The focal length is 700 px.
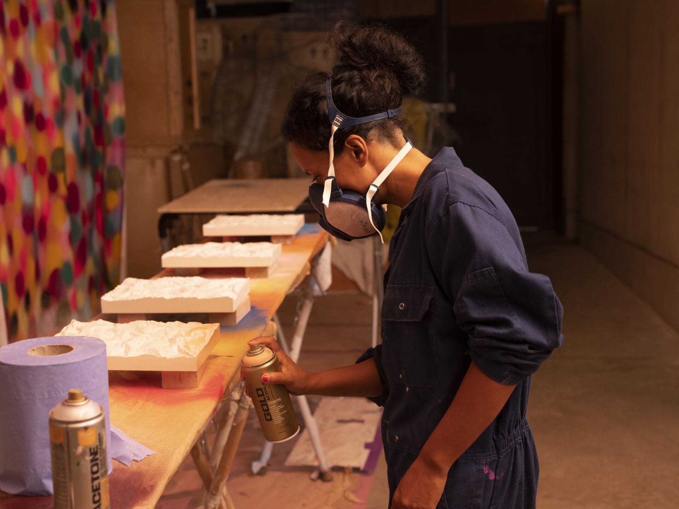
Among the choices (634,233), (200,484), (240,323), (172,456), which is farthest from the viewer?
(634,233)

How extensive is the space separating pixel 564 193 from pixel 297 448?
5.43 meters

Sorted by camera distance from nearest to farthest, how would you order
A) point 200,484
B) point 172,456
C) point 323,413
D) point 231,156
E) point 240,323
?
point 172,456 → point 240,323 → point 200,484 → point 323,413 → point 231,156

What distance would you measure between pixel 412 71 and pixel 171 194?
4.14m

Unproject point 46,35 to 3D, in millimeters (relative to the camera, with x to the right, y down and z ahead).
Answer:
(-1297, -971, 3086)

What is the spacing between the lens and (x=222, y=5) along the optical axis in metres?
6.32

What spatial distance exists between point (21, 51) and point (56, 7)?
14.6 inches

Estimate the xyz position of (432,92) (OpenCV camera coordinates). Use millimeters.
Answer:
(694, -1215, 5203)

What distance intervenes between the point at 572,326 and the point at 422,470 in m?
3.67

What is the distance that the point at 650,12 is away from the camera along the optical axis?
476 centimetres

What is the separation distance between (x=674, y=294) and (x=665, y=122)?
1124 mm

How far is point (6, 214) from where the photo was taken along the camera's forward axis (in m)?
2.85

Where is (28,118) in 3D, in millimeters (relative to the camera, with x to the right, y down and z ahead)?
(-1353, -592, 3031)

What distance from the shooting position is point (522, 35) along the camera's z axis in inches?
295

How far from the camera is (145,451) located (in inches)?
42.0

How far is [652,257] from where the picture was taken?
484 centimetres

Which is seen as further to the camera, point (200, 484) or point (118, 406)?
point (200, 484)

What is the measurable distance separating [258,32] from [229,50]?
73 cm

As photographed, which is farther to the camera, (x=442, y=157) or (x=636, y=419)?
(x=636, y=419)

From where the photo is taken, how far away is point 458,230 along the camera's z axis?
107 cm

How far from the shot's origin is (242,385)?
1990 mm

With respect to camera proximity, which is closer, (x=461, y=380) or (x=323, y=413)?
(x=461, y=380)

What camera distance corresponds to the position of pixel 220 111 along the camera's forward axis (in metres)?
5.59
